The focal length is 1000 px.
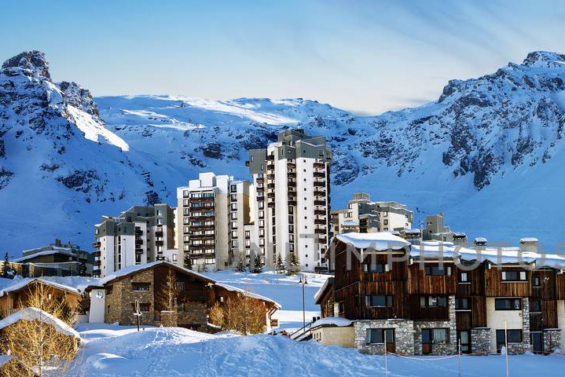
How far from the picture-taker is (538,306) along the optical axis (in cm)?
7573

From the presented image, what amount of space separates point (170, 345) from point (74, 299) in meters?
16.8

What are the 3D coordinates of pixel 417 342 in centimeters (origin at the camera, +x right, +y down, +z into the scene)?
(982, 1122, 7198)

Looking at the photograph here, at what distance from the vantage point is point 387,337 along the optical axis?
71.5m

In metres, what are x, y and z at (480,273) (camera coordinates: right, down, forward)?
(14.87, 6.41, 74.06)

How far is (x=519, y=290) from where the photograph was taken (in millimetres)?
74021

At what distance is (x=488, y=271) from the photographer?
7388 centimetres

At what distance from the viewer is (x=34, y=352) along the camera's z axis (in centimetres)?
4282

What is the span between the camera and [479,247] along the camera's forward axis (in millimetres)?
75601

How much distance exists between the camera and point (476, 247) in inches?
2982

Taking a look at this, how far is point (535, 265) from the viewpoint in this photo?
75.8m

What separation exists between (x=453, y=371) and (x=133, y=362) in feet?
66.3

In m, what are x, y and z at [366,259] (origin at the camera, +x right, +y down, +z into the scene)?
(6.17, 5.24, 73.27)

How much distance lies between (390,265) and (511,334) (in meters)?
10.9

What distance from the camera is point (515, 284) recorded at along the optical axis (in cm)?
7396
